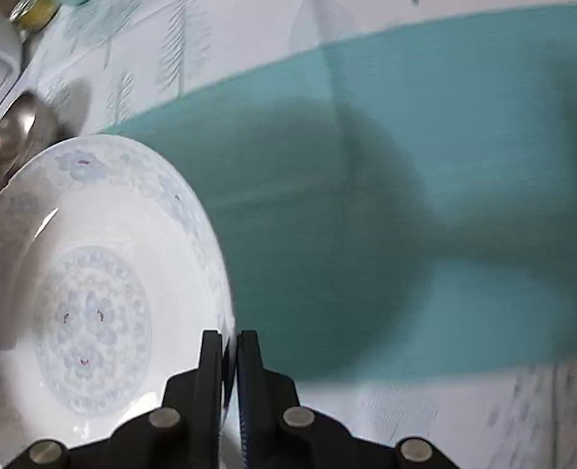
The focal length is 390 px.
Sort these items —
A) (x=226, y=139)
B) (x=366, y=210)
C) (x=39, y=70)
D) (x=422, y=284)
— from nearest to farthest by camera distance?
(x=422, y=284) → (x=366, y=210) → (x=226, y=139) → (x=39, y=70)

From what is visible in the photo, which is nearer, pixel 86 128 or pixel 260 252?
pixel 260 252

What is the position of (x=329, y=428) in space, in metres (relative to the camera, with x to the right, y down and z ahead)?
(0.010, 0.040, 0.073)

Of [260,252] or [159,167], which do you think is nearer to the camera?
[159,167]

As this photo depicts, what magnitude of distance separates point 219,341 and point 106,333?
0.076 metres

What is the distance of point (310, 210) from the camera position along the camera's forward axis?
237mm

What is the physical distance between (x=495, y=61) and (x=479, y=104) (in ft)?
0.122

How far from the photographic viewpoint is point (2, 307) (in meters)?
0.169

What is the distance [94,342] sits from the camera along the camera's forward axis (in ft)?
0.500

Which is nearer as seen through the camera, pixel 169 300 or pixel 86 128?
pixel 169 300

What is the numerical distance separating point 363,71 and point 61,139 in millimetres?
332

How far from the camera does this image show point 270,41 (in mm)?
281

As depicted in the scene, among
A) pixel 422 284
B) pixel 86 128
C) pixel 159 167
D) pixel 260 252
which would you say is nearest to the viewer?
pixel 159 167

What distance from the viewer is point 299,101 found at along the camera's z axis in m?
0.258

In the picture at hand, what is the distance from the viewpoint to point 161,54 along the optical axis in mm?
330

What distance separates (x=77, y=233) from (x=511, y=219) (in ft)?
0.753

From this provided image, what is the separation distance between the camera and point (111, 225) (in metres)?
0.160

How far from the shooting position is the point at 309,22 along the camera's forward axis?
0.887ft

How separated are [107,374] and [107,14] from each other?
459mm

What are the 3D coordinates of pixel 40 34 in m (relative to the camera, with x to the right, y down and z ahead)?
(-0.410, -0.354, 0.491)

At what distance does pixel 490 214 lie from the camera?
0.195 metres

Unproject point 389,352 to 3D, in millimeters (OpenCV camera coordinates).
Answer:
(57, 64, 201)

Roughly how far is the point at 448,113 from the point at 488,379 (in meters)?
0.154
